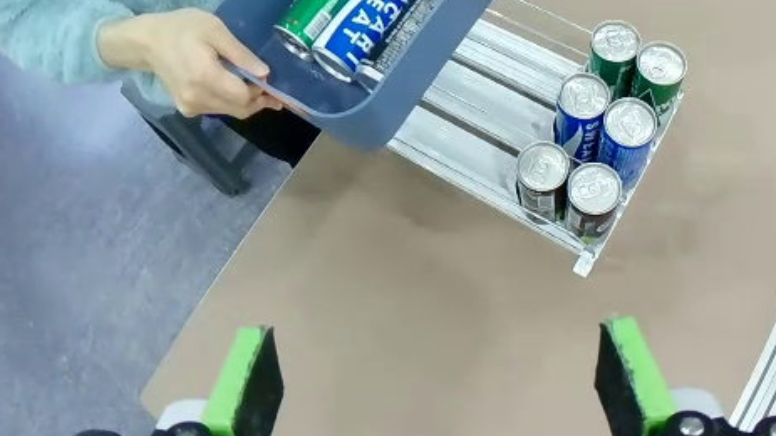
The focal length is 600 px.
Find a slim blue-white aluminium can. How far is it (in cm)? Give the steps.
Position in the image: (584, 91)
Opposite edges: (556, 111), (602, 121)
Size in the image = √((602 − 556)² + (121 − 111)²) = 47 px
Real size ≈ 4.6 cm
Depth = focal length × real size ÷ size in the image = 600 × 4.6 ÷ 47 = 58.7 cm
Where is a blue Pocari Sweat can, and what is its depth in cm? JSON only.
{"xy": [379, 2], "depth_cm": 58.3}
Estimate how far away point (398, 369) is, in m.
0.63
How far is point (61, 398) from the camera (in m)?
1.56
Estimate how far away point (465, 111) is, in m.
0.74
